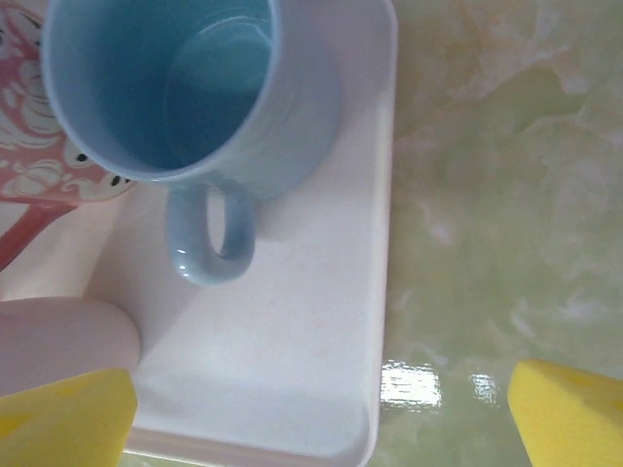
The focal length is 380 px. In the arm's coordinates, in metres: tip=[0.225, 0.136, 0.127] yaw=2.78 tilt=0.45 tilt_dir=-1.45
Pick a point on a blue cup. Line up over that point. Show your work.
Blue cup: pixel (204, 97)
Spot straight below the gripper: (365, 294)
Gap right in the image ≈ -0.084 m
Gap up in the image ≈ 0.108 m
Image right, in the arm's axes = (cos(yaw), sin(yaw)) = (cos(2.78), sin(2.78)) = (-0.935, 0.354)
Image up, in the arm's axes = (-sin(yaw), cos(yaw)) = (-0.354, -0.935)
Move = gap right × image right + gap up × image up = -0.084 × (-0.935, 0.354) + 0.108 × (-0.354, -0.935) = (0.040, -0.131) m
New position = tip + move = (0.225, 0.136) + (0.040, -0.131) = (0.265, 0.005) m
Distance to move = √(0.040² + (-0.131)²) = 0.137 m
Lined up before the move (within 0.02 m)? 0.137 ≥ 0.02, so no
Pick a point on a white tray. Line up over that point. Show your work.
White tray: pixel (258, 375)
Spot straight below the gripper: (365, 294)
Gap right in the image ≈ -0.062 m
Gap up in the image ≈ -0.048 m
Image right, in the arm's axes = (cos(yaw), sin(yaw)) = (cos(2.78), sin(2.78)) = (-0.935, 0.354)
Image up, in the arm's axes = (-sin(yaw), cos(yaw)) = (-0.354, -0.935)
Move = gap right × image right + gap up × image up = -0.062 × (-0.935, 0.354) + (-0.048) × (-0.354, -0.935) = (0.075, 0.023) m
New position = tip + move = (0.225, 0.136) + (0.075, 0.023) = (0.300, 0.159) m
Distance to move = √(0.075² + 0.023²) = 0.078 m
Lined up before the move (within 0.02 m)? 0.078 ≥ 0.02, so no
